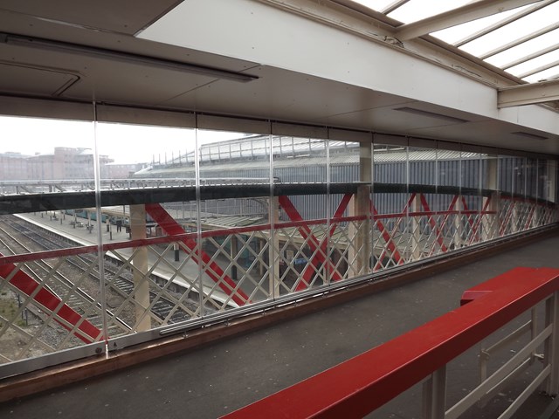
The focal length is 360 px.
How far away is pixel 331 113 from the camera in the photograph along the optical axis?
2705mm

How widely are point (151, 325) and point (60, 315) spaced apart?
2.29 ft

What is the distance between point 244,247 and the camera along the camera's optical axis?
308 centimetres

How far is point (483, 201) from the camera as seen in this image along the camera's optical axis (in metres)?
5.67

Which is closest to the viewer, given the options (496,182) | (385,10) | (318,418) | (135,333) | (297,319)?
(318,418)

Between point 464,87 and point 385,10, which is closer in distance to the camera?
point 385,10

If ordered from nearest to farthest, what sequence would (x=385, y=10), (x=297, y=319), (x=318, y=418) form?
(x=318, y=418), (x=385, y=10), (x=297, y=319)

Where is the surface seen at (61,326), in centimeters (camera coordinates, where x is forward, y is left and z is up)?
(226, 137, -73)

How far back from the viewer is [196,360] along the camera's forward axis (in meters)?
2.29

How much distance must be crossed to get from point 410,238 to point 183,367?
10.9 feet

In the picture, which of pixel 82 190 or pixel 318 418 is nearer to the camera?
pixel 318 418

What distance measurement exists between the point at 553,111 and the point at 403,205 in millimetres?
1790

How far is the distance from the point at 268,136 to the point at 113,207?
131cm

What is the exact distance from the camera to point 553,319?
1.63m

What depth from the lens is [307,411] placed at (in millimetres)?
637

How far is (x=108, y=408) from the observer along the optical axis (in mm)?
1820

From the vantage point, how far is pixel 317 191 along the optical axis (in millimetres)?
3381

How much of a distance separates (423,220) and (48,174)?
13.7 feet

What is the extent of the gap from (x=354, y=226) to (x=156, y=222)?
2107mm

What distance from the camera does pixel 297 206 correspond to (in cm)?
337

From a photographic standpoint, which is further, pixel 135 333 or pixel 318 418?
pixel 135 333

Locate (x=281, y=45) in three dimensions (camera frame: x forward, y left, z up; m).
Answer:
(1.56, -0.01, 0.71)

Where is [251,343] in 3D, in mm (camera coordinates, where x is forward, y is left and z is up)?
(2504, 198, -935)
